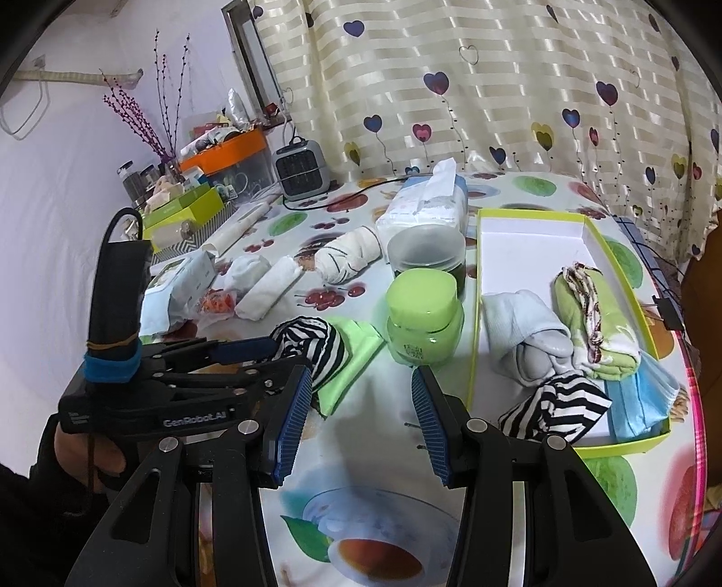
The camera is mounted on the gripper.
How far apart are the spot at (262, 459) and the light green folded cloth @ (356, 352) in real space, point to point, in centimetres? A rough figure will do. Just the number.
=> 15
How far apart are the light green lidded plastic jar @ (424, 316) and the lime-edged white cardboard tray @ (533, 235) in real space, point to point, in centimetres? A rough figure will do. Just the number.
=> 23
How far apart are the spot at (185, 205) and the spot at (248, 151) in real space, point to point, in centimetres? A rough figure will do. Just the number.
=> 26
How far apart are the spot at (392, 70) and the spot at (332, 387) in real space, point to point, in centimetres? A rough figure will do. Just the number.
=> 69
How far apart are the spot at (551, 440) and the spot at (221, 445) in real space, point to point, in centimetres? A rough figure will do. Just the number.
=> 10
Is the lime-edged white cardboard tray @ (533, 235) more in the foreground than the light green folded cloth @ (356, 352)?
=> No
